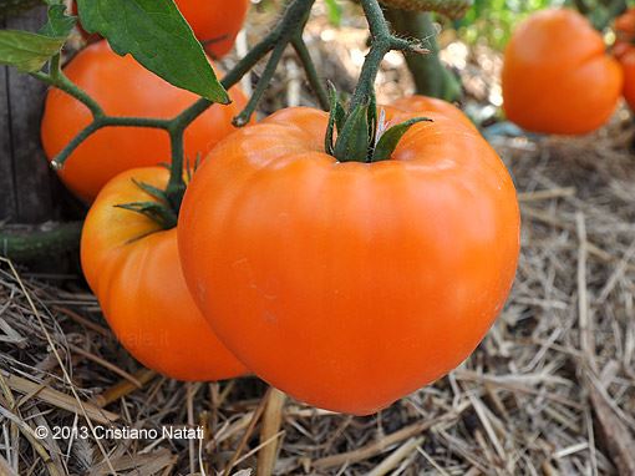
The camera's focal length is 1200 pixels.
Does the green plant stem at 193,110 or the large orange tomato in foreground at 350,254 sit farther from the camera?

green plant stem

18 cm of clearance, enough for the large orange tomato in foreground at 350,254?

yes

Estimate the true distance between the green tomato leaf at 141,23 and the green calyx on tomato at 362,132. (Unit: cm)

7.2

How far is the green tomato leaf at 141,23 from where the picture was taken in cm?

34.8

What's the camera depth reading for the green calyx on tomato at 362,132 in cm?

34.5

